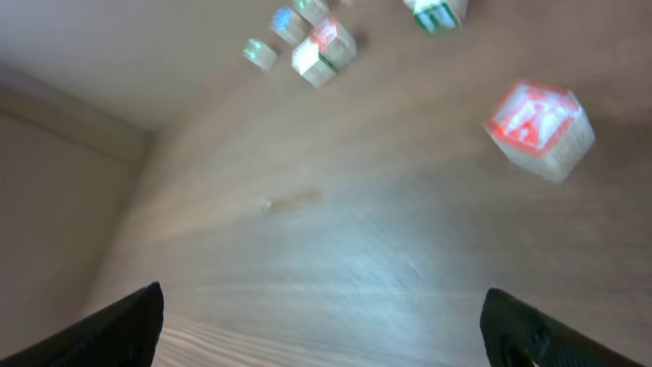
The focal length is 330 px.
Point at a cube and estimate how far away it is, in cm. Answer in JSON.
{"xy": [540, 128], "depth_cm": 15.5}
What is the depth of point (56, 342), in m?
0.06
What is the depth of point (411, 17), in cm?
31.1
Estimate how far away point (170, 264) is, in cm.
49.1
